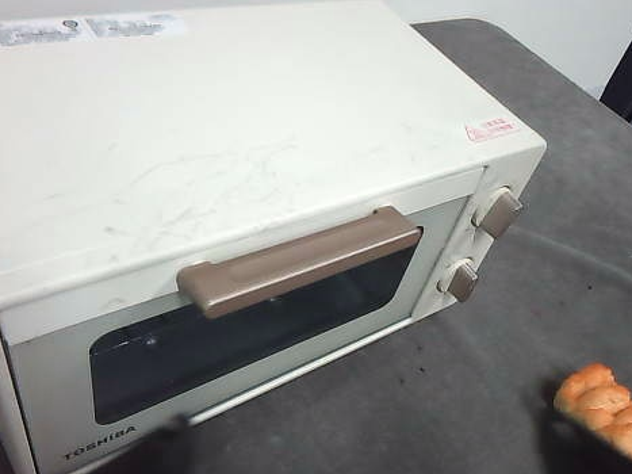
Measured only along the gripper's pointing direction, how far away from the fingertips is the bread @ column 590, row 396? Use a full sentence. Measured along the approach axis, the fingertips are short of the bread @ column 590, row 396 by 32.3 centimeters.
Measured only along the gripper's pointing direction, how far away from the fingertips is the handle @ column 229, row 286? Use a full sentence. Measured along the approach axis, the fingertips are short of the handle @ column 229, row 286 by 15.8 centimeters.
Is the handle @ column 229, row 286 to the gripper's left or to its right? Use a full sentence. To center on the handle @ column 229, row 286, the arm must translate left.
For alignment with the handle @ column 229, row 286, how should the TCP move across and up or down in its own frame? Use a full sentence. To line the gripper up with the handle @ column 229, row 286 in its own frame, it should move 6.4 centimeters to the left and 3.0 centimeters down.
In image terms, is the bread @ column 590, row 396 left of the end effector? no
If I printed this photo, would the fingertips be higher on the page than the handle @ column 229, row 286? No.
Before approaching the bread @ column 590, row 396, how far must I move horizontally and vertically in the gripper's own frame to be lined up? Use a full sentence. The in-plane displacement from the gripper axis to the bread @ column 590, row 396 amounts to 17.7 centimeters to the right and 18.7 centimeters down.
